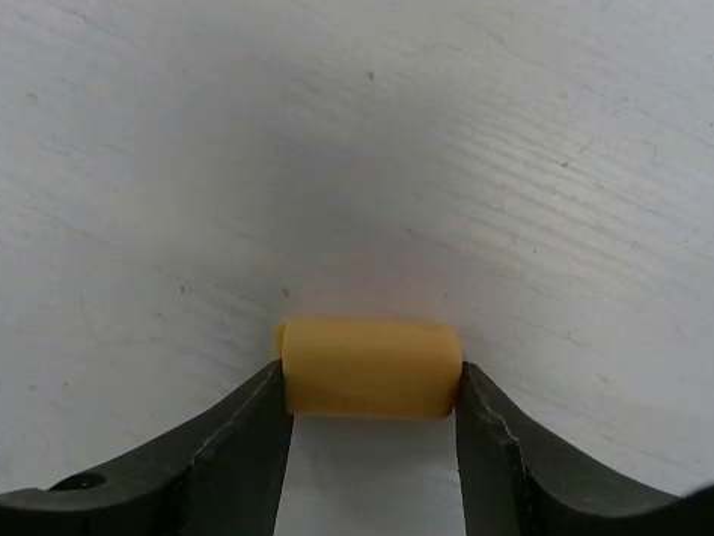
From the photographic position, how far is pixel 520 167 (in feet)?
0.457

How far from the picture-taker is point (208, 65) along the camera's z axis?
13.9 centimetres

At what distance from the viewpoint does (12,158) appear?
0.145m

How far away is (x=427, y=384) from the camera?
0.137 m

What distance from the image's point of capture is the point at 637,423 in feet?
0.485

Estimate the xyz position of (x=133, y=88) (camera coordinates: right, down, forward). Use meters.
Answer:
(-0.051, -0.041, 0.141)

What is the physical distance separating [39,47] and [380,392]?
0.110 metres

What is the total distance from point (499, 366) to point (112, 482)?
0.099 m

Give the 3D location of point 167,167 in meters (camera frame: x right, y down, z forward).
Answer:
(-0.044, -0.023, 0.144)

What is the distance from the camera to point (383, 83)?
0.453 ft

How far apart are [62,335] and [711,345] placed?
0.165 m

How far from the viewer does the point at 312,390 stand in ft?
0.451

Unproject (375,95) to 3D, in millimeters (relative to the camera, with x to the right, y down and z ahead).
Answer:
(5, -39, 139)

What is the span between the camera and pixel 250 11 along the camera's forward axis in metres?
0.137

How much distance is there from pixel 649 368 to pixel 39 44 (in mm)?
165

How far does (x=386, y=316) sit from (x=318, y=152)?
0.043 meters

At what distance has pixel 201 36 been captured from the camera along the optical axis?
5.45 inches

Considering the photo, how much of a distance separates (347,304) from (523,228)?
0.154 ft
